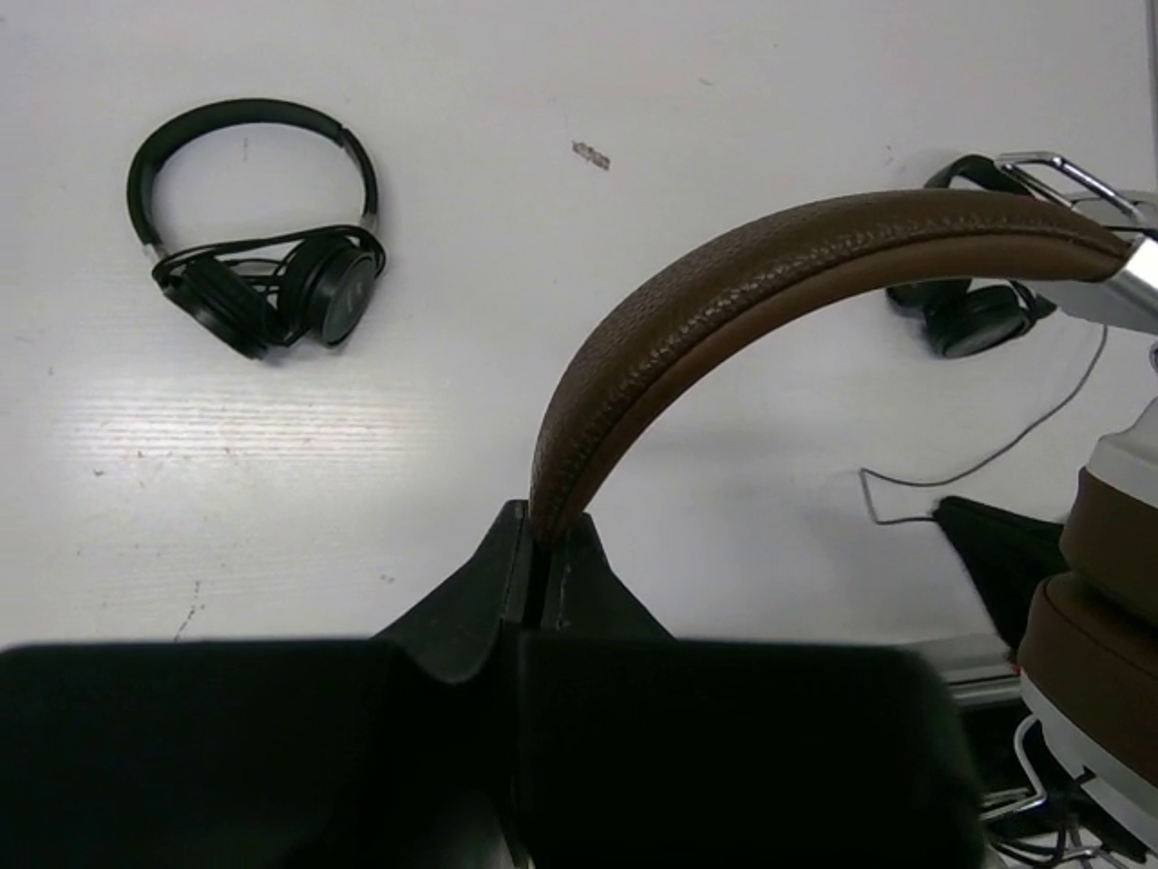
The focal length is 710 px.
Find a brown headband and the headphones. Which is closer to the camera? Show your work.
Brown headband: at (806, 257), depth ≈ 10.6 cm
Headphones: at (259, 303), depth ≈ 41.1 cm
Comparison: 10.6 < 41.1
Closer to the camera: brown headband
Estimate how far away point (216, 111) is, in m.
0.45
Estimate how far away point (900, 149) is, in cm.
59.1
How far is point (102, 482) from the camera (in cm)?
43.8
